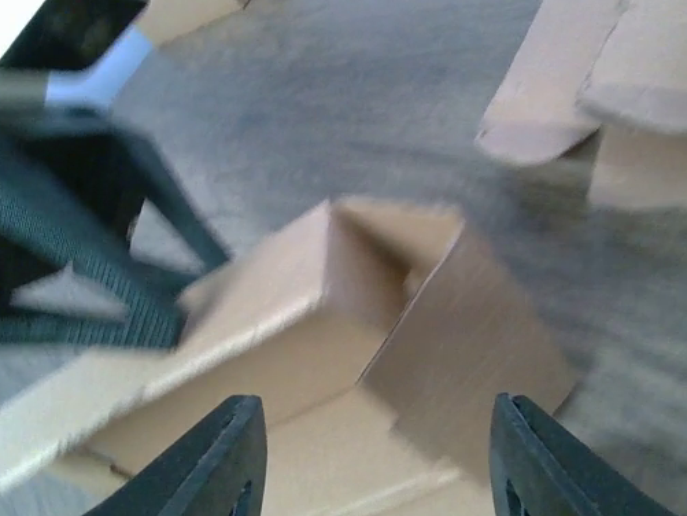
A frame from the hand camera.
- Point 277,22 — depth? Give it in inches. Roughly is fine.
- Approximately 20 inches.
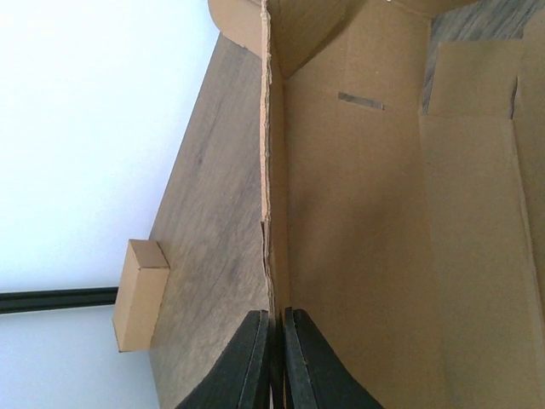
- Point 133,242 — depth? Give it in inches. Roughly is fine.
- Approximately 24 inches.
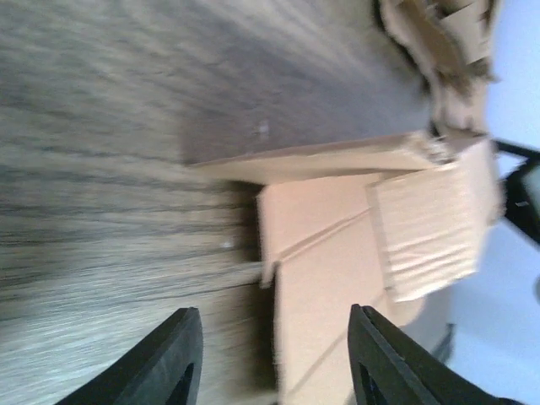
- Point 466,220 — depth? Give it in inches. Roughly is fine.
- Approximately 5 inches.
